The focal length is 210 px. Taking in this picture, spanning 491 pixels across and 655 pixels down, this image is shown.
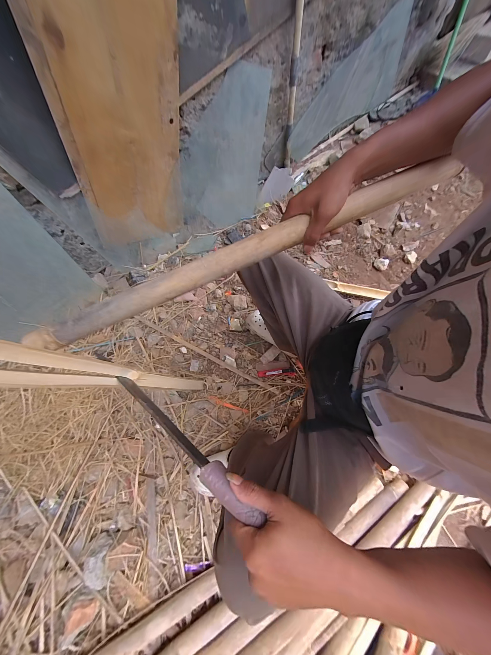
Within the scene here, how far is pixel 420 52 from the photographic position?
1263 millimetres

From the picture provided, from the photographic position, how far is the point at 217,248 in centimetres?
108.6

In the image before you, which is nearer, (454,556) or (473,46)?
(454,556)

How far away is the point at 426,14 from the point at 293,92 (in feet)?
3.09

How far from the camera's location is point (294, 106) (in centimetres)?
104.1

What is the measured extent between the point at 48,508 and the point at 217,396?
615 millimetres

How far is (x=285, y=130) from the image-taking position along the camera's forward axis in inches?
43.43

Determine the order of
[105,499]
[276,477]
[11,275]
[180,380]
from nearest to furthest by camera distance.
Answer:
[276,477]
[180,380]
[105,499]
[11,275]

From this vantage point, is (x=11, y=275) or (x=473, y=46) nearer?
(x=11, y=275)

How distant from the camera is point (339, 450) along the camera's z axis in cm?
39.6

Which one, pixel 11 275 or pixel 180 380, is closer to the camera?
pixel 180 380

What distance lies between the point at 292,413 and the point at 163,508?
0.51 metres

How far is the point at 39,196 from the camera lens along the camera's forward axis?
0.74 m

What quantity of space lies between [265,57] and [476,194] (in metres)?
1.20

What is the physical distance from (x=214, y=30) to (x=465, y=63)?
166.1 centimetres

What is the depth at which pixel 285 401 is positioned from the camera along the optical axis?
2.557 feet

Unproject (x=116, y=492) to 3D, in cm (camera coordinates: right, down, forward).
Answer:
(-41.6, 53.4, 67.8)

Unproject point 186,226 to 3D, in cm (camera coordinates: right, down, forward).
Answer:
(-30.8, -52.9, 109.8)

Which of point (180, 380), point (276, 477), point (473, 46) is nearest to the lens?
point (276, 477)

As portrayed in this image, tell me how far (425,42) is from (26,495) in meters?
2.89

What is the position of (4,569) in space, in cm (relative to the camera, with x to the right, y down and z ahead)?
(-71.2, 71.5, 61.9)

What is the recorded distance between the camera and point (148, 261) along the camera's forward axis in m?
1.05

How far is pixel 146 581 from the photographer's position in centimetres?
57.1
